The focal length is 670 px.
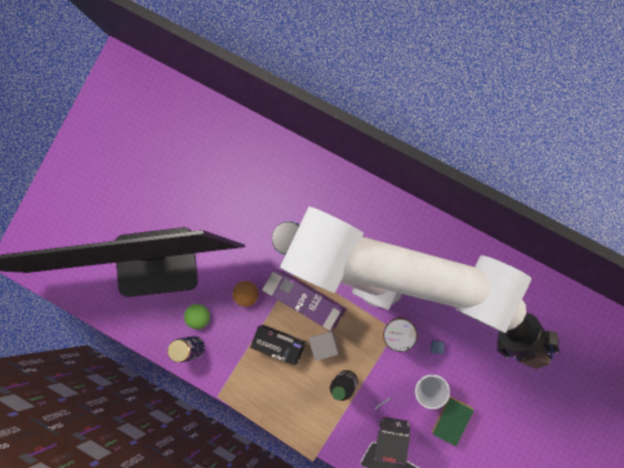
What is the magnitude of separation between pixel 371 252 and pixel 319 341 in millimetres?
688

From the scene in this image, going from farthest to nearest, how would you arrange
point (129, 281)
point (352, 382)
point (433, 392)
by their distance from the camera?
1. point (129, 281)
2. point (433, 392)
3. point (352, 382)

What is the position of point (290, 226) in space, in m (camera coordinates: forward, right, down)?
(1.656, -0.052, -0.018)

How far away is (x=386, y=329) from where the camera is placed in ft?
5.166

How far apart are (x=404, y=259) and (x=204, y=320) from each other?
82.0 centimetres

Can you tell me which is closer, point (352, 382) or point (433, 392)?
point (352, 382)

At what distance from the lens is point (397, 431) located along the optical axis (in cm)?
153.4

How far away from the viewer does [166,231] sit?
5.952 feet

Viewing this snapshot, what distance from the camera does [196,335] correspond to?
1.787 m

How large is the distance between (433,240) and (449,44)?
1.283 metres

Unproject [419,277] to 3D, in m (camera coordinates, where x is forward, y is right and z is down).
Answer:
(1.063, 0.172, 0.070)

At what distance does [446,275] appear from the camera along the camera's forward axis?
1.079 metres

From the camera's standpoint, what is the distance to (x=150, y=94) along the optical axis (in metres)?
1.867

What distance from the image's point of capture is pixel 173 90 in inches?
73.20

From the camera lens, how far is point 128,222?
184.2cm

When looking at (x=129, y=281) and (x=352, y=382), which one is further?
(x=129, y=281)

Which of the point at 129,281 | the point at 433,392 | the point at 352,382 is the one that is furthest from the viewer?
the point at 129,281

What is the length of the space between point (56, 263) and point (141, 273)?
11.70 inches

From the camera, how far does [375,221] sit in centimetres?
175.2

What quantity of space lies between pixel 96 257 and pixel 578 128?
1.946 meters

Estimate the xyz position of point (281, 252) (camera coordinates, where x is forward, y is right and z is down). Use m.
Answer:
(1.652, -0.074, 0.045)

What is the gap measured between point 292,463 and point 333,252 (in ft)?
6.151
